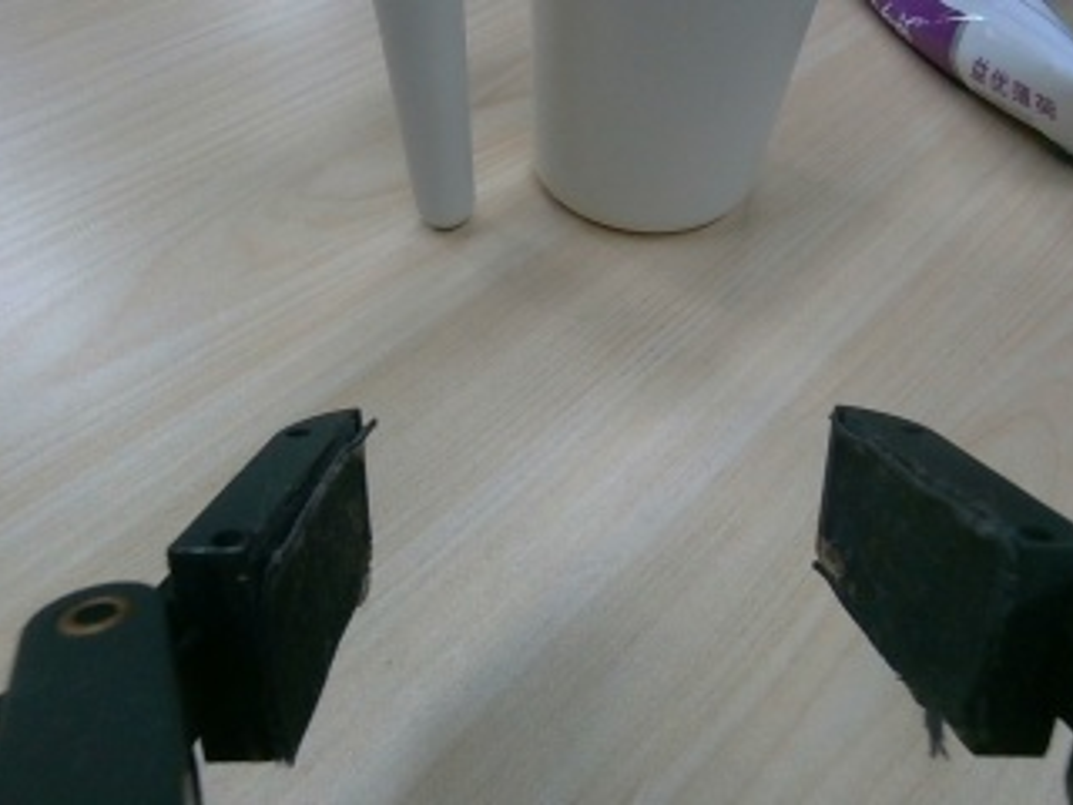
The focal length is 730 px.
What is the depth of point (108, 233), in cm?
21.3
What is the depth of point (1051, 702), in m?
0.068
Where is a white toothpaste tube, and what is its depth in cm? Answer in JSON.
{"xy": [1000, 41], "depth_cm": 24.1}
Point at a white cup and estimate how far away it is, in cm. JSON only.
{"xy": [662, 72], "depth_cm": 17.4}
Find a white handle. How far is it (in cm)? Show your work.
Position in the image: (434, 149)
Opposite edges: (399, 116), (466, 106)
Size in the image = √((466 − 399)² + (116 − 106)²) = 68 px
Actual size ≈ 1.7 cm
Depth = focal length × actual size / size in the image = 730 × 1.7 / 68 = 18.2 cm
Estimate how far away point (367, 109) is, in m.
0.255
